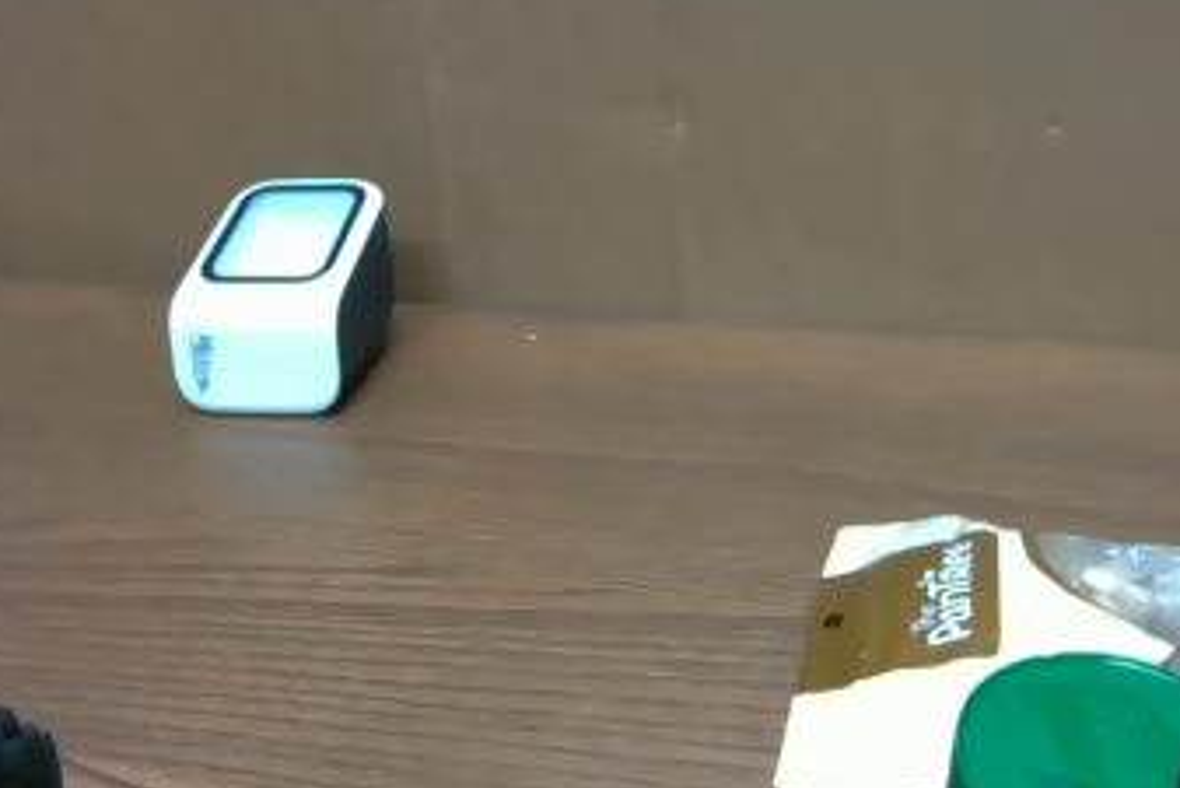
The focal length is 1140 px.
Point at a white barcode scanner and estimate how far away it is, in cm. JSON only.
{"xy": [278, 320], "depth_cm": 55.0}
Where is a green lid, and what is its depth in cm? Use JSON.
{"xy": [1080, 723], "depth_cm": 23.6}
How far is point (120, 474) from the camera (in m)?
0.53
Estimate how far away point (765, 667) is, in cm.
38.1
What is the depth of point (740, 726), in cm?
35.6
